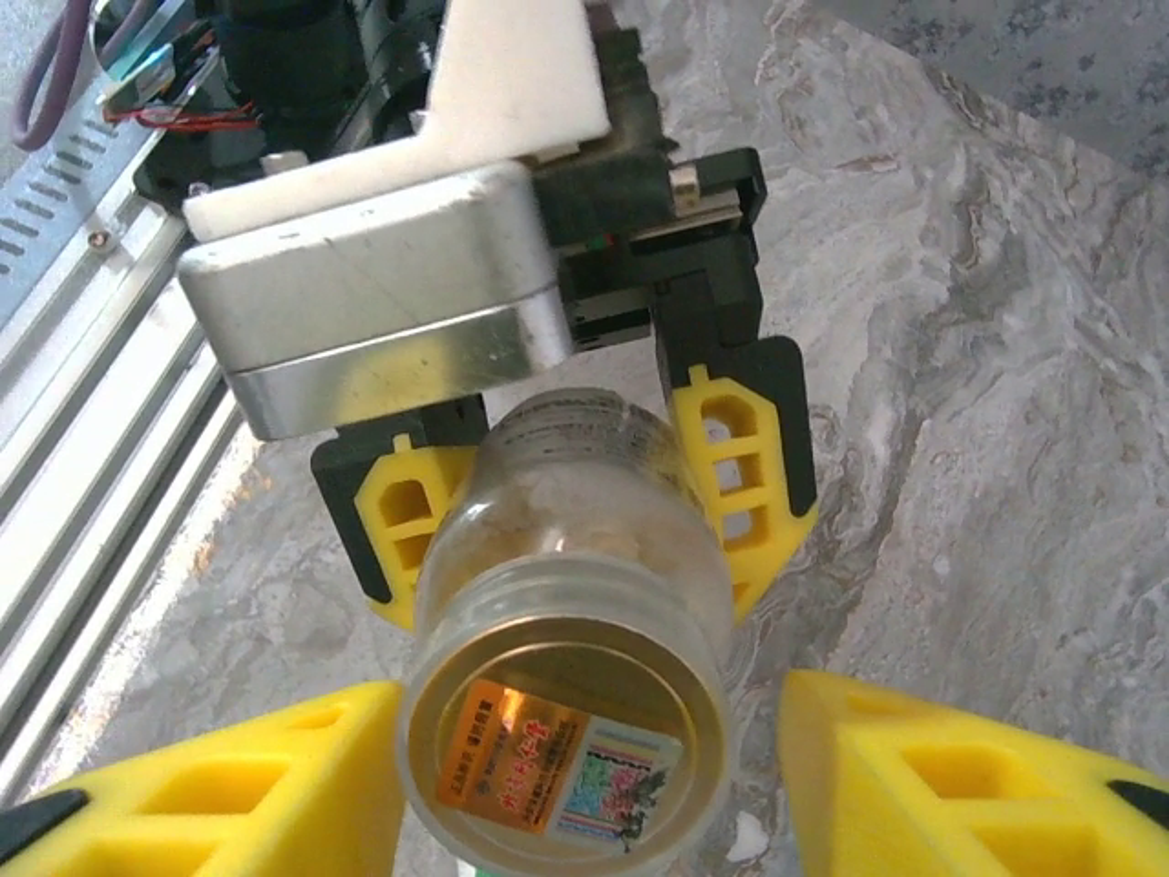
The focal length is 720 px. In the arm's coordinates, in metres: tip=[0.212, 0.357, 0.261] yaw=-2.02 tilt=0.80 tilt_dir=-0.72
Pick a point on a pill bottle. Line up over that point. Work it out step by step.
Pill bottle: pixel (567, 735)
Going straight down, the gripper lands at: (595, 709)
Error right in the image ~ -0.008 m
Error up in the image ~ -0.002 m
Image right, in the arm's axes = (cos(yaw), sin(yaw)) = (cos(-2.02), sin(-2.02)) = (-0.434, -0.901)
Image up, in the arm's axes = (-sin(yaw), cos(yaw)) = (0.901, -0.434)
Move = error right * image right + error up * image up = -0.008 * (-0.434, -0.901) + (-0.002) * (0.901, -0.434) = (0.002, 0.008) m
New position = tip + move = (0.212, 0.357) + (0.002, 0.008) = (0.214, 0.365) m
Distance to move = sqrt(0.002**2 + 0.008**2) = 0.008 m
Already lined up (within 0.02 m)? 0.008 < 0.02, so yes
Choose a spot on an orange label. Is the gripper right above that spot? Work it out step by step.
Orange label: pixel (517, 740)
Going straight down, the gripper lands at: (595, 709)
Error right in the image ~ -0.013 m
Error up in the image ~ -0.002 m
Image right, in the arm's axes = (cos(yaw), sin(yaw)) = (cos(-2.02), sin(-2.02)) = (-0.434, -0.901)
Image up, in the arm's axes = (-sin(yaw), cos(yaw)) = (0.901, -0.434)
Move = error right * image right + error up * image up = -0.013 * (-0.434, -0.901) + (-0.002) * (0.901, -0.434) = (0.004, 0.013) m
New position = tip + move = (0.212, 0.357) + (0.004, 0.013) = (0.216, 0.370) m
Distance to move = sqrt(0.004**2 + 0.013**2) = 0.014 m
Lined up (within 0.02 m)? 0.014 < 0.02, so yes
